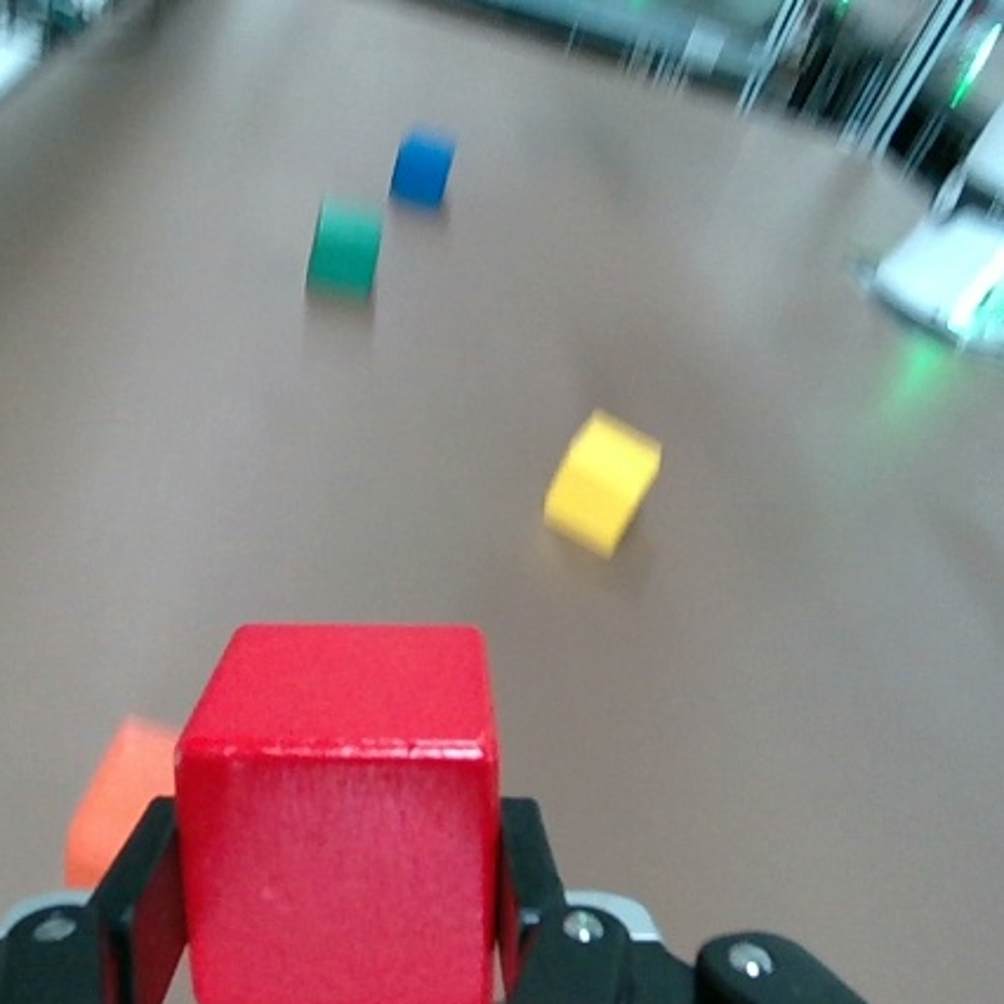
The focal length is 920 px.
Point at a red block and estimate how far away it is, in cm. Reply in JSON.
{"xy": [338, 851], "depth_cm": 13.9}
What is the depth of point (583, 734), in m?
0.455
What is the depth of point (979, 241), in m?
0.947
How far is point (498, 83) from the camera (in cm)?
130.3
